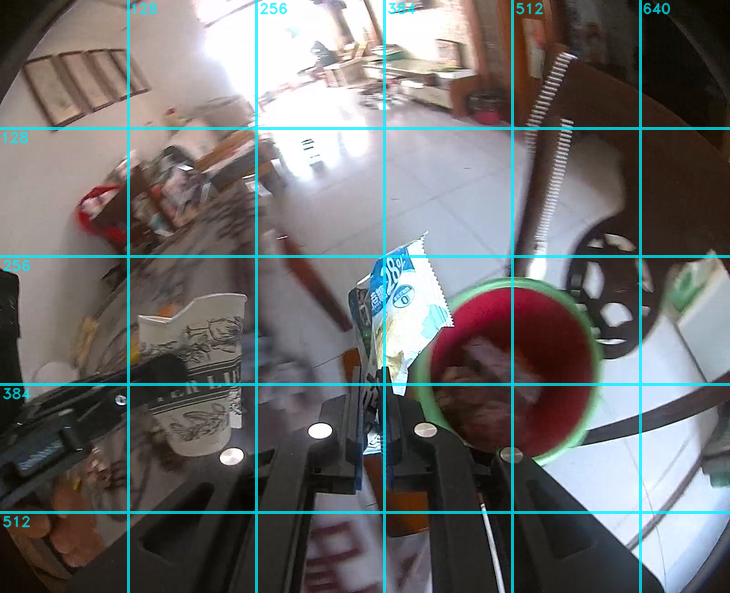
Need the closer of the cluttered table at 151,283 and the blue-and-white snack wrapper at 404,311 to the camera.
The blue-and-white snack wrapper.
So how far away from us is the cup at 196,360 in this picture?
Approx. 12 cm.
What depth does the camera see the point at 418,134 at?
Approx. 191 cm.
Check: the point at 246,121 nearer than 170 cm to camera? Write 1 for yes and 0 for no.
0
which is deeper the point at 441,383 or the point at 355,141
The point at 355,141.
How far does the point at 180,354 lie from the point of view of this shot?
Approx. 12 cm.
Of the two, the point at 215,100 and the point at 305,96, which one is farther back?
The point at 305,96.
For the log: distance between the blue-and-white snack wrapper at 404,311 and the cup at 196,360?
Approx. 11 cm.
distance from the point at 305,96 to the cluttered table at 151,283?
Approx. 484 cm.
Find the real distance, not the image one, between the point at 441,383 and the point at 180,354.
Approx. 37 cm.
